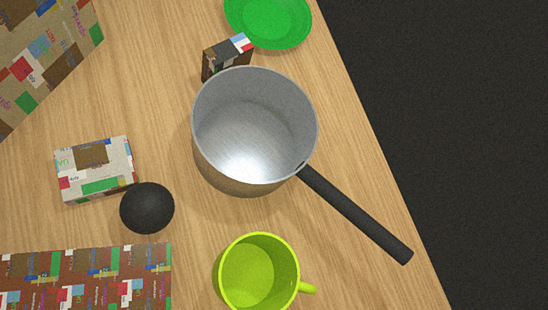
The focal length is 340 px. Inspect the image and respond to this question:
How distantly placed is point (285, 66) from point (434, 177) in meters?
1.130

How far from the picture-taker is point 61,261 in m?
0.397

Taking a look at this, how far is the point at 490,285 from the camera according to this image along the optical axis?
1.349 metres

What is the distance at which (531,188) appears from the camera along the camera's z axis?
156.5cm

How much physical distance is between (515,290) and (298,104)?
4.702 feet

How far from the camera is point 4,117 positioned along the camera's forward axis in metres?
0.426

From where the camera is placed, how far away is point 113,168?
1.446 feet

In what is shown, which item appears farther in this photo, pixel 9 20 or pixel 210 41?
pixel 210 41

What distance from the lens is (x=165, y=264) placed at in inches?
16.60

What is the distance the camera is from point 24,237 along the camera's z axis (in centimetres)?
41.7

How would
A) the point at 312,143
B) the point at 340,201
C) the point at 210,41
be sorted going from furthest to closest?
the point at 210,41 → the point at 312,143 → the point at 340,201

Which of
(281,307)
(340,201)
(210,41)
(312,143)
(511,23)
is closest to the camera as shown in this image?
(281,307)

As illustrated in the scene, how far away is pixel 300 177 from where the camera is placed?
43.5 centimetres

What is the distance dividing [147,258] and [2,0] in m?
0.318

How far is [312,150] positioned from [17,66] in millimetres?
374

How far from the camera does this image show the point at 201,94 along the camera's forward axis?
44.2 centimetres

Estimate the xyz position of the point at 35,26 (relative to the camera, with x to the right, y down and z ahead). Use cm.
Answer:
(-28.0, -15.1, 39.4)

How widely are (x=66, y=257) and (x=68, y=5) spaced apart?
312 mm

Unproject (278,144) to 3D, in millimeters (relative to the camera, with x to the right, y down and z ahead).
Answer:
(7, -17, 535)

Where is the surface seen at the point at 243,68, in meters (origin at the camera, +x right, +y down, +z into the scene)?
(-0.042, -0.120, 0.463)

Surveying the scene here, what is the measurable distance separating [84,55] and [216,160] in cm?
25.4

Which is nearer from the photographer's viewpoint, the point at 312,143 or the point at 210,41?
the point at 312,143
